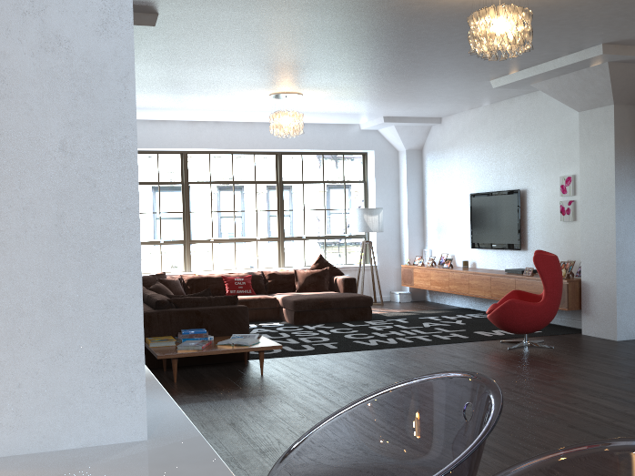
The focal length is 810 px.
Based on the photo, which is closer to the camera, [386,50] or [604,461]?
[604,461]

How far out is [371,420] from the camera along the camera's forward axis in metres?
1.85

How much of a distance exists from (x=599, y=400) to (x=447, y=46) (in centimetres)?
360

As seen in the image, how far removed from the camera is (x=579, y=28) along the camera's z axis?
7.01m

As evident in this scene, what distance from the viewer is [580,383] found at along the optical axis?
6450mm

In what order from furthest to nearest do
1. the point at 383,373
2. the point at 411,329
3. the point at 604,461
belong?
the point at 411,329 → the point at 383,373 → the point at 604,461

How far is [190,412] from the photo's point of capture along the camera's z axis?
5.86 metres

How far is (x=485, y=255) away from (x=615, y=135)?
3.51 meters

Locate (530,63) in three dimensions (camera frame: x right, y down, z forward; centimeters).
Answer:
(226, -185, 853)

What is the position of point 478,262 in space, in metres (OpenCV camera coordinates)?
(2.39, 0.37, 11.93)

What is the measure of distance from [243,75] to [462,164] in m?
4.60

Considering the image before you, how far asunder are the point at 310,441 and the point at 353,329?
8.31m

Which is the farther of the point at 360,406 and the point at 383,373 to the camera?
the point at 383,373

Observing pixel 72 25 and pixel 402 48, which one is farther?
pixel 402 48

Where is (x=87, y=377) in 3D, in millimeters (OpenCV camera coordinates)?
(-511, 310, 1809)

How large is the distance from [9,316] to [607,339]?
26.2 ft

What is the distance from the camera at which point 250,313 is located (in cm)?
1120

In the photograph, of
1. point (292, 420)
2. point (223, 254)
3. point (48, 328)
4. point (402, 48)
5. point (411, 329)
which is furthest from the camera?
point (223, 254)

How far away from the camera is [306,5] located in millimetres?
6101

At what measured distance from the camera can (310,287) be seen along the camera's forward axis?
1186 centimetres

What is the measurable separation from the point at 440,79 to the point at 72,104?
802 cm

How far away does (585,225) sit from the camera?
9065 millimetres

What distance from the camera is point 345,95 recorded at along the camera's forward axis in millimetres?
10403
